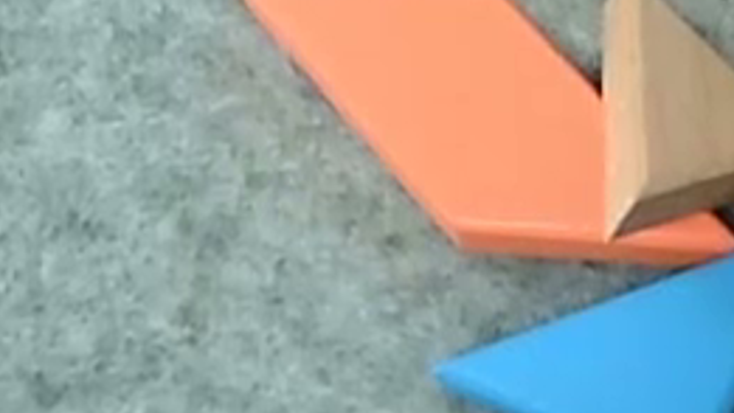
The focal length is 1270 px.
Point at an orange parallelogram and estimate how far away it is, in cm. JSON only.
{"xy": [454, 108], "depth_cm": 15.9}
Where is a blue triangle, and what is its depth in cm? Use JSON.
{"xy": [639, 361], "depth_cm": 14.7}
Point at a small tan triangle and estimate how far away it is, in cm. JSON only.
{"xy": [676, 119], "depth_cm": 14.9}
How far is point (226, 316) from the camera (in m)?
0.164
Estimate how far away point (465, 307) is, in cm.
16.1
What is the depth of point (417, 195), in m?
0.157
